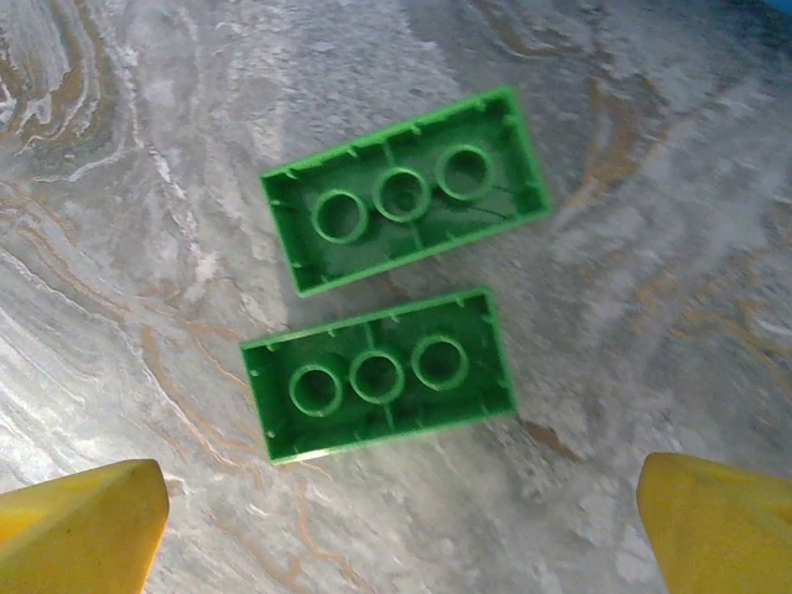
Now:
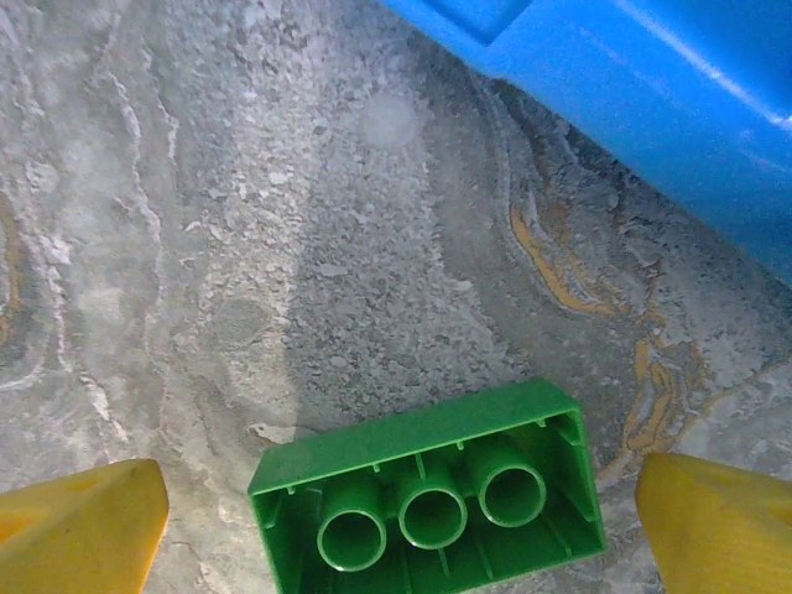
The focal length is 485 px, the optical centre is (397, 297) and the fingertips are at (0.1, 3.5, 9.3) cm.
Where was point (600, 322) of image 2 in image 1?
[553, 64]
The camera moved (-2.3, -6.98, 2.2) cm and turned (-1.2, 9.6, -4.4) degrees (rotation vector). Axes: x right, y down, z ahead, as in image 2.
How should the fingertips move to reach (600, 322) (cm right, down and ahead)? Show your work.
In image 1: (553, 64)
Lens distortion: small
Corrected for the turn = (553, 64) rotated by (1.2, -9.6, 4.4) degrees = (485, 71)
Disparity in y = 71 - 322 = -251 px
Pixels from centre = 71 - 297 = -226 px
Depth = (focal length * move down - pixels from centre * move ahead) / disparity = (485 * (-6.98) - (-226) * 2.2) / (-251) = (-3385.3 - (-497.2)) / (-251) = -2888.1 / (-251) = 11.5 cm
Right of the camera = (x - centre x) * depth / focal length = (600 - 397) * 11.5 / 485 = 4.8 cm
Down from the camera = (y - centre y) * depth / focal length = (322 - 297) * 11.5 / 485 = 0.6 cm
Offset = (right, down, depth) - fingertips = (4.8, 0.6, 11.5) - (0.1, 3.5, 9.3) = (4.7, -2.9, 2.2) cm
If I closed now, would that point be between the fingertips? no
